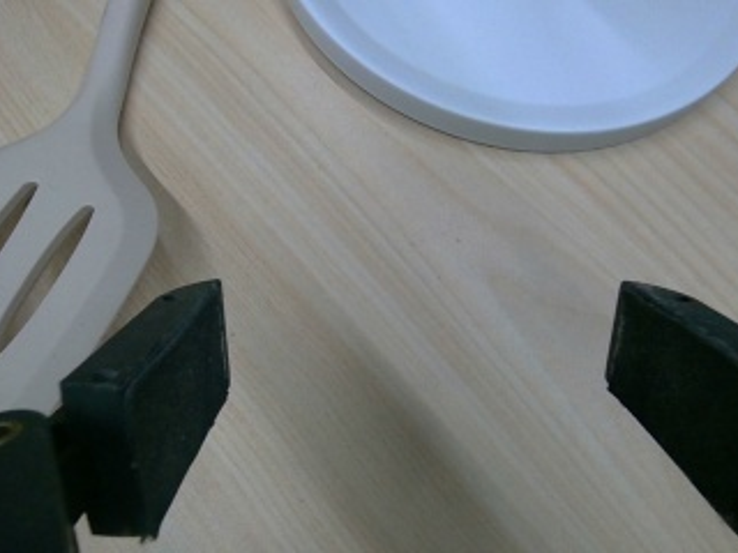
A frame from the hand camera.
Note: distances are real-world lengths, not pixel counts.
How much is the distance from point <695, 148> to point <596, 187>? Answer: 46 millimeters.
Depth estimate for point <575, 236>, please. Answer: 177 millimeters.
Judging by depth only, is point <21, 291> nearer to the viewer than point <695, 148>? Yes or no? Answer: Yes.
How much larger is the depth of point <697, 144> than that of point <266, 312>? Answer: 27 millimeters.
